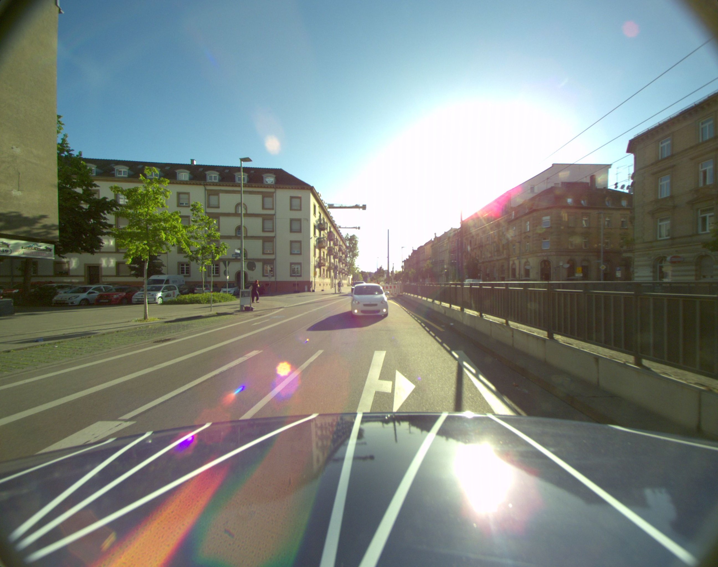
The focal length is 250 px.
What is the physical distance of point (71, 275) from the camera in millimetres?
32758

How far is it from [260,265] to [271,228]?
18.0ft

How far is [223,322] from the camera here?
11552 millimetres

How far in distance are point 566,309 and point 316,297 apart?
2397 centimetres

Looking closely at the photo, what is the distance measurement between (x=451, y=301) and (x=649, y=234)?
29449mm

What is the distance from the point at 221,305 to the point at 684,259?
38.4 meters

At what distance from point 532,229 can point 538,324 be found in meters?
46.8

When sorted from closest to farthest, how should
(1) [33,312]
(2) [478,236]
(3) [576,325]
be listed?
(3) [576,325] < (1) [33,312] < (2) [478,236]

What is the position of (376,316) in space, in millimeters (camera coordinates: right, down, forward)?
(792, 1467, 12462)

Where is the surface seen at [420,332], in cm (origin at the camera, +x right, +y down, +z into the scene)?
(199, 151, 830)

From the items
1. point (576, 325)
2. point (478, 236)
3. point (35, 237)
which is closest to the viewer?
point (576, 325)

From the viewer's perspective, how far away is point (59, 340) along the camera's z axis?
25.1 feet

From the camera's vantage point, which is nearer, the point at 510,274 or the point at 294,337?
the point at 294,337

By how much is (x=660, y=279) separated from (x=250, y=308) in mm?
36827

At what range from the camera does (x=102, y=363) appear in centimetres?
609

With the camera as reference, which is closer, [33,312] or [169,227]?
[169,227]

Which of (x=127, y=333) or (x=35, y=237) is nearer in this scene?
(x=127, y=333)

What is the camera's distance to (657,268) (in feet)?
79.9

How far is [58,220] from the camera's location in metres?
13.3

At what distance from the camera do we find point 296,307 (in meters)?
17.6

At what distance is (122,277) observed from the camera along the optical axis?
33577 mm

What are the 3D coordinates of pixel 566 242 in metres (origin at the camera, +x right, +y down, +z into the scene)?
(32.33, -6.92, 39.51)

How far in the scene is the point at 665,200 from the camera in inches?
911
